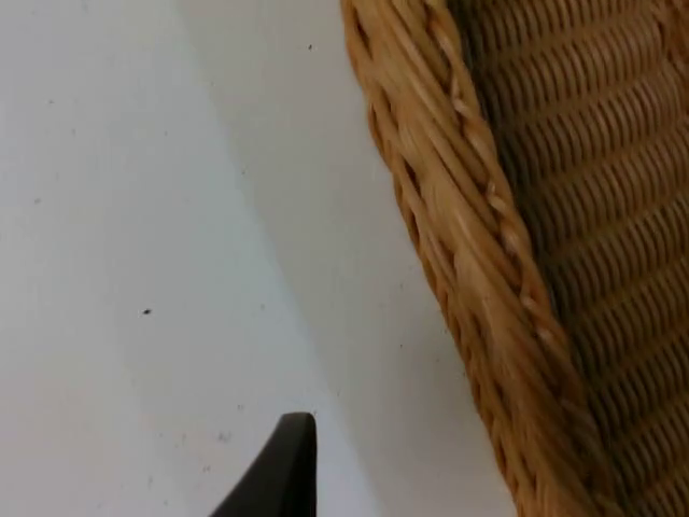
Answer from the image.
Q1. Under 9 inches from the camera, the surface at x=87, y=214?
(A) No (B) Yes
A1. B

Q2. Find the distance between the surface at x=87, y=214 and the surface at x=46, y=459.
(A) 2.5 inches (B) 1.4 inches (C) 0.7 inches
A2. A

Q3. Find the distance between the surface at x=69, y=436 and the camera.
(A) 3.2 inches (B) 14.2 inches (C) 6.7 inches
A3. C

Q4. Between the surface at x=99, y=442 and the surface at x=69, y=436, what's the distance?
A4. 0.3 inches.

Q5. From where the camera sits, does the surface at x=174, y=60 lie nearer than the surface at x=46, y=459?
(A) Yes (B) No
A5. B

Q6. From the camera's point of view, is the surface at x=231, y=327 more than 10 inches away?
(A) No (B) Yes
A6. A

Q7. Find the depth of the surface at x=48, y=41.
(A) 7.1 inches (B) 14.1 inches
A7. A

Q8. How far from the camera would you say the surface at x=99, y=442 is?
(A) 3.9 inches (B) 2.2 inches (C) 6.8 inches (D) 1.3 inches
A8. C

